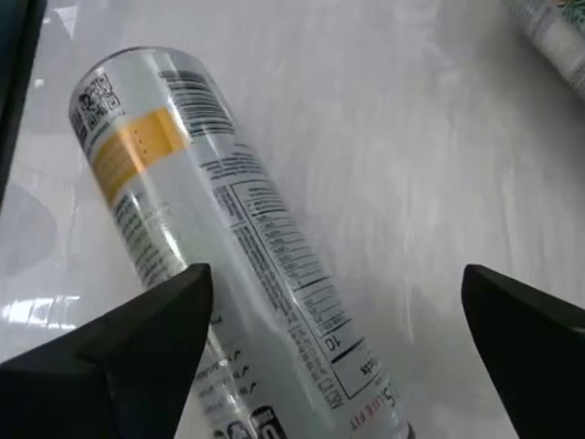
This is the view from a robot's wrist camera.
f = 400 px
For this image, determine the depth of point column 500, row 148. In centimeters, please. That's 16.7 centimeters.
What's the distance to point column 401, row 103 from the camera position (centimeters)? Point column 401, row 103 sits about 17.7 centimeters away.
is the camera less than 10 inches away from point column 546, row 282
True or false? True
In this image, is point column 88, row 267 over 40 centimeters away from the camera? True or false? False
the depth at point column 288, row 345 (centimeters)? That's 10.3 centimeters.
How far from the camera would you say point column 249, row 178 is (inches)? 4.8 inches, roughly.
